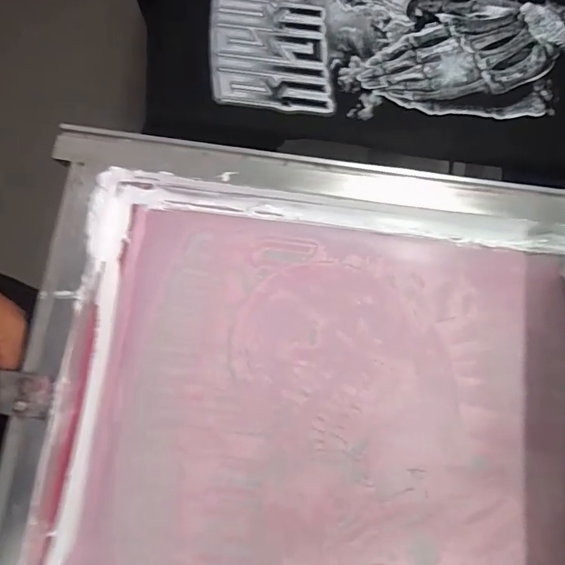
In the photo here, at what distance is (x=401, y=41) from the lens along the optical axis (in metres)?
0.54

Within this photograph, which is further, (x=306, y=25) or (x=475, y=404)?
(x=306, y=25)

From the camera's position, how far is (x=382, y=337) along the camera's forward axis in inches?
19.22

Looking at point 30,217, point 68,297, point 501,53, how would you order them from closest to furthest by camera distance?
1. point 68,297
2. point 501,53
3. point 30,217

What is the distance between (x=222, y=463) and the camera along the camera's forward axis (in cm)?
47.5

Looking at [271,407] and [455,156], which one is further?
[455,156]

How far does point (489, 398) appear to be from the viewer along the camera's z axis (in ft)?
1.59

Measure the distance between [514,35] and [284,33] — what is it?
0.901 ft

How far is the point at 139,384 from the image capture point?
18.87 inches

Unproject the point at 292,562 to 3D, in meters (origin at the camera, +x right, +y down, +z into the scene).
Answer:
(0.010, 0.250, 0.463)

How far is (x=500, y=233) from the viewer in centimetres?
49.4

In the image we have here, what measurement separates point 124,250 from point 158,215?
1.96 inches

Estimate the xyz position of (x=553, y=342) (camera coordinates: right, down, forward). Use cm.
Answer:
(27.9, 6.0, 49.1)

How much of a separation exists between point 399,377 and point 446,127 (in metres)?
0.28

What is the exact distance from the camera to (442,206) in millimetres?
483

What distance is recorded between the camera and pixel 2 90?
158.4 cm

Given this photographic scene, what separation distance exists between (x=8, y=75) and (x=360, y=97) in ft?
5.06

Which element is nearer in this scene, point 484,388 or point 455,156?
point 484,388

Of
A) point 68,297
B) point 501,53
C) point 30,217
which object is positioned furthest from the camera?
point 30,217

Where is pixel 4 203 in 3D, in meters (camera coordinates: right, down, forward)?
(-0.969, -0.284, 1.673)

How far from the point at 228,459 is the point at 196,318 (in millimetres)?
137

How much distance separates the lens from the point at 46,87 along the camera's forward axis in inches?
65.27

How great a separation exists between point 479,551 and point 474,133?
1.397 feet
